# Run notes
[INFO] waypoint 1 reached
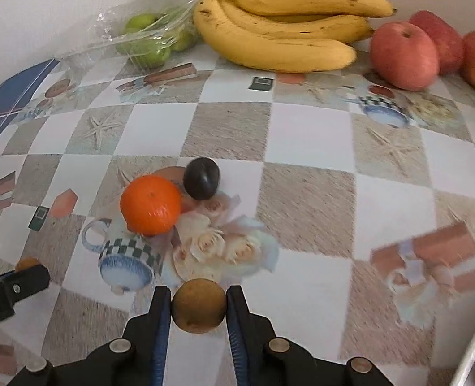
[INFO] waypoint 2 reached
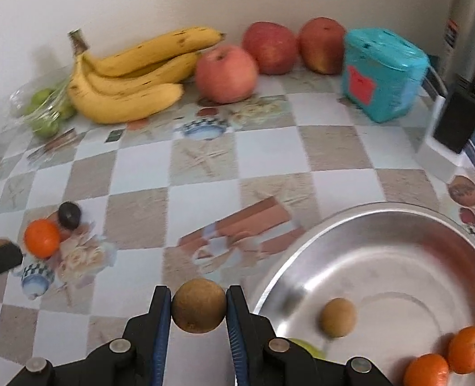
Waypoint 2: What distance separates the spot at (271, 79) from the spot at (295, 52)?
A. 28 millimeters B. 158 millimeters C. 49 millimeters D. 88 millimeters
C.
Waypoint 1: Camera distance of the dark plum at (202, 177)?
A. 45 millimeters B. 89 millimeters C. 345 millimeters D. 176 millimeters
D.
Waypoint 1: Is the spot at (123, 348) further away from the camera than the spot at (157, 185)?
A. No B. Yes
A.
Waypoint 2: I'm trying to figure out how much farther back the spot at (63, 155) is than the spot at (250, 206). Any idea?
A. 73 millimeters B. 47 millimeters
A.
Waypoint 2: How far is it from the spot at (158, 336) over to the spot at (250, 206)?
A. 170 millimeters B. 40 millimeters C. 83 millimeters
A.
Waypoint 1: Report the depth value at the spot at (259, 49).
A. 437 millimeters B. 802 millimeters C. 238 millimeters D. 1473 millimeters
C.
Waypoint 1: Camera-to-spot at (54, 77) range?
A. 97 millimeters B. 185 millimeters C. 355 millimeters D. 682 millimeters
C.
